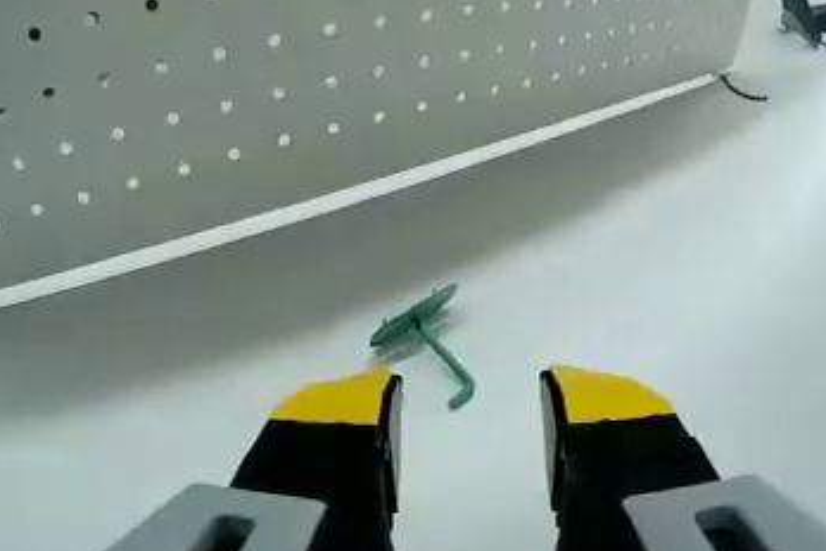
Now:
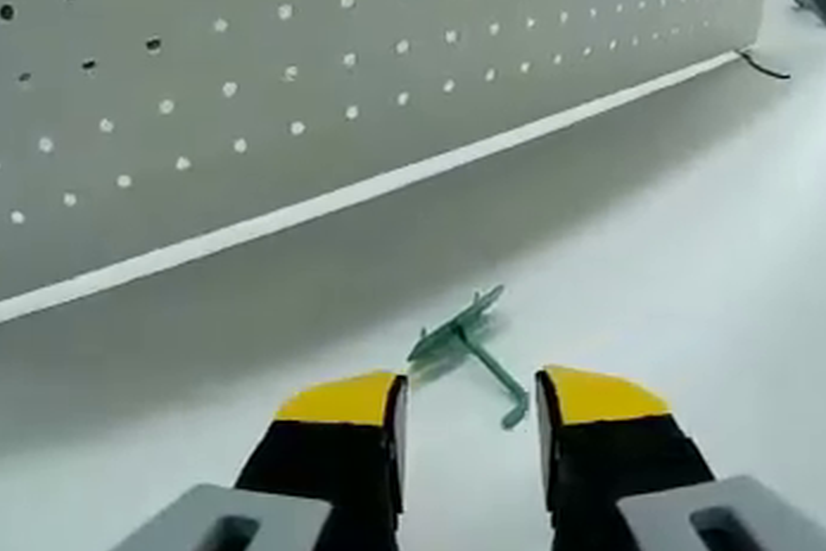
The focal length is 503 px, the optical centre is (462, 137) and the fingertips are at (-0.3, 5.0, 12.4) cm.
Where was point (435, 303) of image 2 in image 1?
[400, 298]
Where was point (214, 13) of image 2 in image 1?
[214, 41]
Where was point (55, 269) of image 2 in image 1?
[68, 257]
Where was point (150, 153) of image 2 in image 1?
[156, 158]
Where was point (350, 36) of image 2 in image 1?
[332, 61]
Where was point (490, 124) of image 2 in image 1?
[461, 141]
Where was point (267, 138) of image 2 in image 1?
[257, 149]
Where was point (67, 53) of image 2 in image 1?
[84, 67]
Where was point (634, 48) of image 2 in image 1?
[603, 73]
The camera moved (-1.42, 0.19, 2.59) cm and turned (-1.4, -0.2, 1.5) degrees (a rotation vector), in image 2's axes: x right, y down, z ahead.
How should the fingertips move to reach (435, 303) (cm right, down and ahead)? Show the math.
In image 1: (400, 298)
Lens distortion: small
With the camera's turn undone = (400, 298) rotated by (1.4, 0.2, -1.5) degrees = (406, 286)
Disparity in x = 406 - 435 = -29 px
Pixels from centre = 406 - 462 = -56 px
Depth = (focal length × move right - pixels from centre × move ahead) / disparity = (503 × (-1.42) - (-56) × 2.59) / (-29) = (-714.26 - (-145.04)) / (-29) = -569.22 / (-29) = 19.6 cm
Right of the camera ≈ -1.1 cm
Down from the camera ≈ 6.7 cm
From the fingertips = (right, down, depth) - fingertips = (-1.1, 6.7, 19.6) - (-0.3, 5.0, 12.4) = (-0.8, 1.7, 7.2) cm
Between the fingers? no
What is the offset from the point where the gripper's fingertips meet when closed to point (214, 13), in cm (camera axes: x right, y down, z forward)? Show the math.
In image 1: (214, 41)
Lens distortion: too large to triangulate
Estimated depth ≈ 16.0 cm
Right of the camera ≈ -8.8 cm
Down from the camera ≈ -4.4 cm
From the fingertips = (right, down, depth) - fingertips = (-8.8, -4.4, 16.0) - (-0.3, 5.0, 12.4) = (-8.5, -9.4, 3.6) cm
Between the fingers? no
